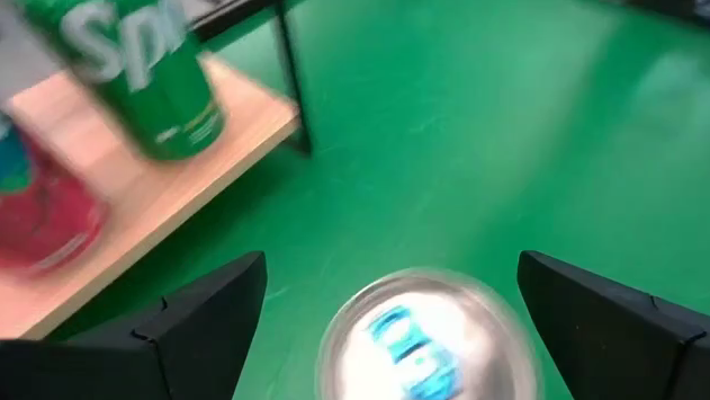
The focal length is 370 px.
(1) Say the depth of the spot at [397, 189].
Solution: 29.4 cm.
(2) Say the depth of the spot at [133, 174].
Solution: 24.7 cm.
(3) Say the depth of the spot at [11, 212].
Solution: 17.4 cm.
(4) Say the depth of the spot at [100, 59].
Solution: 17.5 cm.
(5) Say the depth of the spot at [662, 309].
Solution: 6.8 cm.
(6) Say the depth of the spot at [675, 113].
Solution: 31.8 cm.
